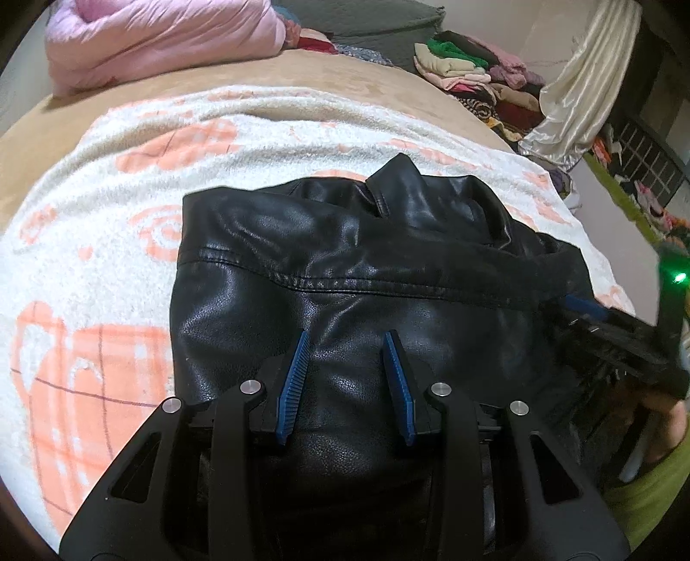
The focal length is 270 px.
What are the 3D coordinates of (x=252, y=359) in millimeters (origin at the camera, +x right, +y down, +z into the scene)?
(-36, 33, 97)

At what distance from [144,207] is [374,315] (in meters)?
0.190

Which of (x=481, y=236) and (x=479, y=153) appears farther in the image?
(x=479, y=153)

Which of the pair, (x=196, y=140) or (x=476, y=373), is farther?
(x=196, y=140)

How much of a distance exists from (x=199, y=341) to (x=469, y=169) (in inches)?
16.64

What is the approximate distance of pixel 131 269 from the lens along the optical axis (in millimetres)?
130

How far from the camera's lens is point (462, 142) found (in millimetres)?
496

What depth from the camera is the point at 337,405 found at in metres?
0.094

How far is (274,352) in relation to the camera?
0.102 metres

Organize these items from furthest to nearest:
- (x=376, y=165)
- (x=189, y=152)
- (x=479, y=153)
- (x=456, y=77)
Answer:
(x=456, y=77) → (x=479, y=153) → (x=376, y=165) → (x=189, y=152)

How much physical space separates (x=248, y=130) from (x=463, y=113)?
3.012 ft

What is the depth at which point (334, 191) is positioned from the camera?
0.651 feet

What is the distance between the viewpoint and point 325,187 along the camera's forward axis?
196 mm

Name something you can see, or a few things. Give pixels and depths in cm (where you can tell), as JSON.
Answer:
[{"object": "white blanket", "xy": [129, 194], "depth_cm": 16.1}, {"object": "black jacket", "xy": [327, 258], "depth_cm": 12.9}, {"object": "tan bed cover", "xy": [301, 73], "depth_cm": 56.7}, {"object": "puffy pink quilt", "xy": [164, 39]}]

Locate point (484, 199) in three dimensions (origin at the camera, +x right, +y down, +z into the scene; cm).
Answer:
(16.6, -9.0, 27.3)

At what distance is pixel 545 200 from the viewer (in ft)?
1.491

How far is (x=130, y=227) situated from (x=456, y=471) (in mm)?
224

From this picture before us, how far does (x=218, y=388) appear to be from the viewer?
8.6cm
